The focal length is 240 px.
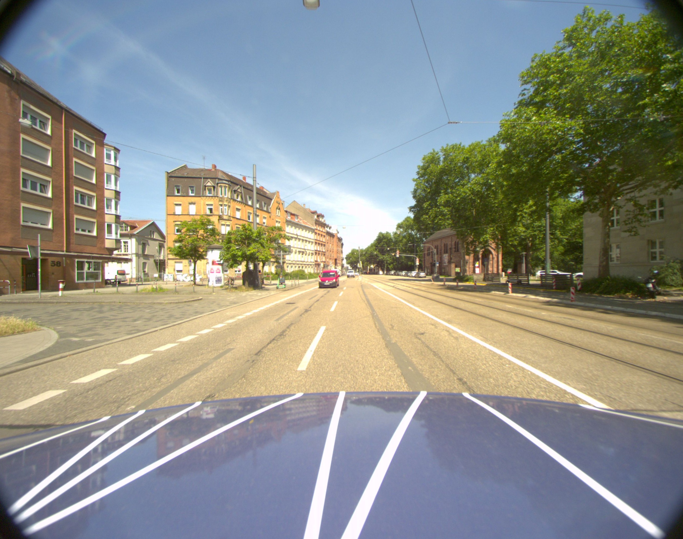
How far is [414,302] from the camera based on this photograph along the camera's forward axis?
12.2m

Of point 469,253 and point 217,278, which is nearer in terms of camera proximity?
point 217,278

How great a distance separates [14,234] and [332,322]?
26.7 metres

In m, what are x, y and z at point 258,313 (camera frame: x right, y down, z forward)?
(-3.65, 1.76, 10.32)

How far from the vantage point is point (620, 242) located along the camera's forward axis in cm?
2328

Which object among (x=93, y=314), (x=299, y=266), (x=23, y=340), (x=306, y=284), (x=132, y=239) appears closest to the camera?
(x=23, y=340)

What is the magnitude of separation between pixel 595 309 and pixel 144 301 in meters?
21.6

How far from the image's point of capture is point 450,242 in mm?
54916

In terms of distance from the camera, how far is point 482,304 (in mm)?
11304

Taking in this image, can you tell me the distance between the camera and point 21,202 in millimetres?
18515

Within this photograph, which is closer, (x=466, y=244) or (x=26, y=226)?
(x=26, y=226)

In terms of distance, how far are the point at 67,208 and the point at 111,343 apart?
85.1 ft

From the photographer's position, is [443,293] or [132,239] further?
[132,239]

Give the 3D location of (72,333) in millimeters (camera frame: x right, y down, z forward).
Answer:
(-7973, 1815, 7084)

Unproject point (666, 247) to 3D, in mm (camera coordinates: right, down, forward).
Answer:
(26821, -2077, 19890)

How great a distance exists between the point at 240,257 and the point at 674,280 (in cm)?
3235

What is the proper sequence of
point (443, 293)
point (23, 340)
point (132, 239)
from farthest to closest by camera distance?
point (132, 239)
point (443, 293)
point (23, 340)

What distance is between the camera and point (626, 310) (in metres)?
9.88

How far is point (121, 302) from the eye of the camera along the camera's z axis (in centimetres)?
1307

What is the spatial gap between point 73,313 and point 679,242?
39873mm

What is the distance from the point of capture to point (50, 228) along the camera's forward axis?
20.6 m

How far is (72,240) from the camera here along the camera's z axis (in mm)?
22282

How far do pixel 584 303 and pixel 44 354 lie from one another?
64.0ft
